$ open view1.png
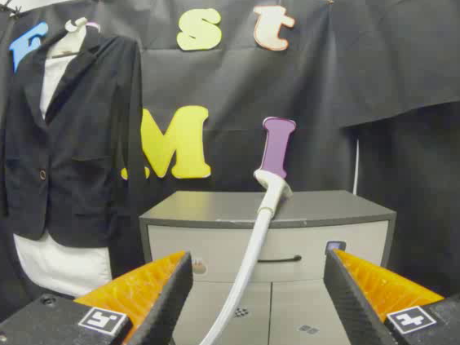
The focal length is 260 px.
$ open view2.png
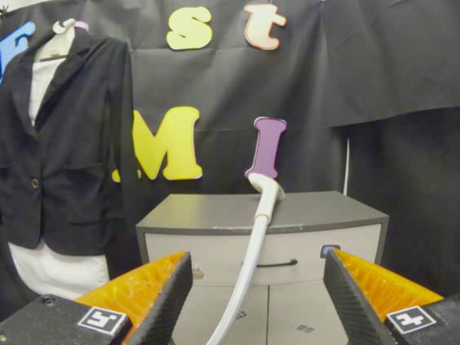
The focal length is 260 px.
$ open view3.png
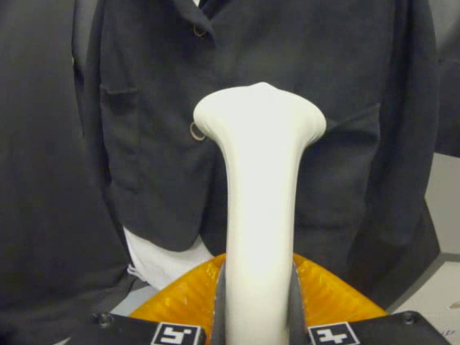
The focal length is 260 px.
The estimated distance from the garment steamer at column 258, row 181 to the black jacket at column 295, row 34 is 18 centimetres.
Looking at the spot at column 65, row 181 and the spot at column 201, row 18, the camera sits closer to the spot at column 201, row 18.
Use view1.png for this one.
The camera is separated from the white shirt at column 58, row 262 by 52 centimetres.
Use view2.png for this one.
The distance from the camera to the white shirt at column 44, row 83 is 50 centimetres.
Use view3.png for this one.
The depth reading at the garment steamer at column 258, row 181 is 13 centimetres.
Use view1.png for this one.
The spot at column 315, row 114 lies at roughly 98 centimetres from the camera.
